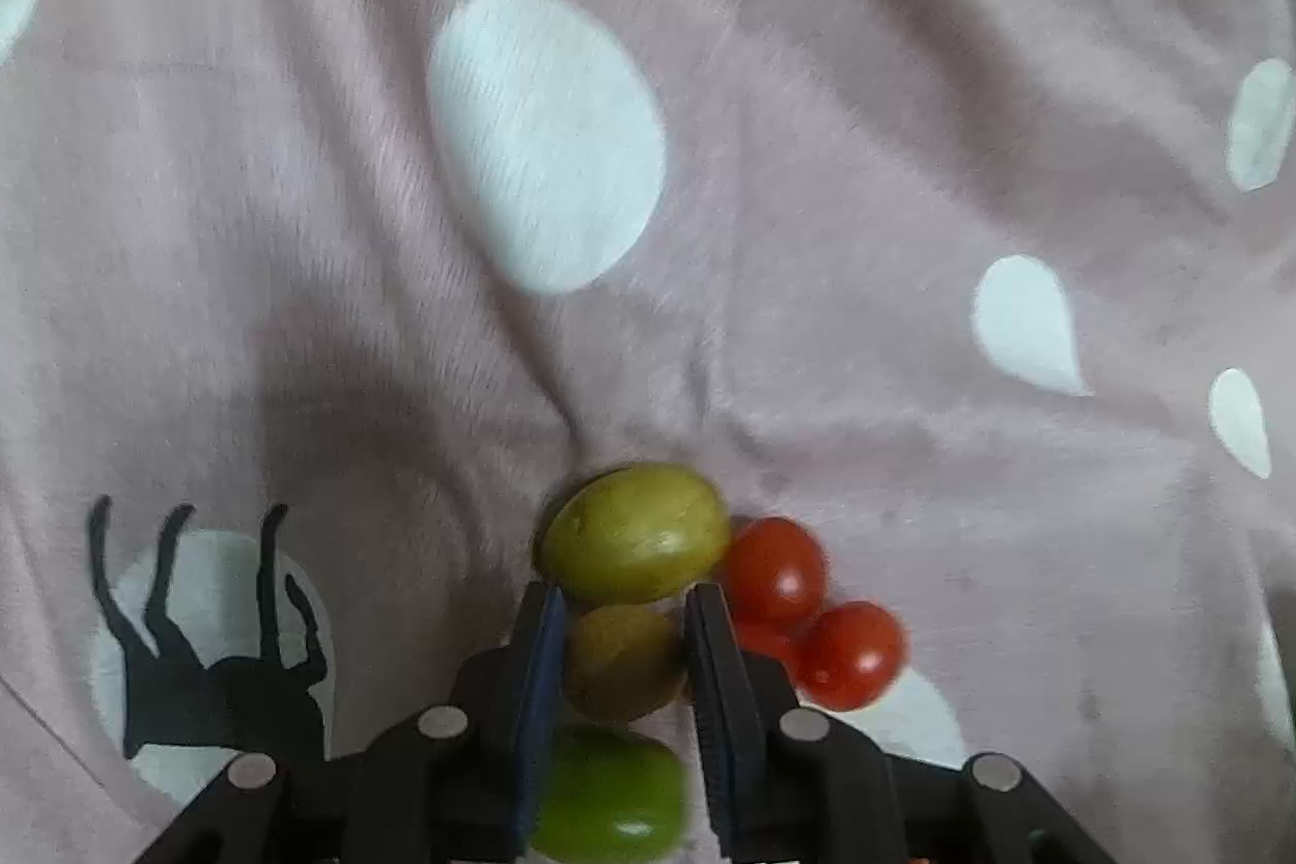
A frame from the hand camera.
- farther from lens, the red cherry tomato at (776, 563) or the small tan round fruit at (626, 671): the red cherry tomato
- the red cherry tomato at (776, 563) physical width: 26 mm
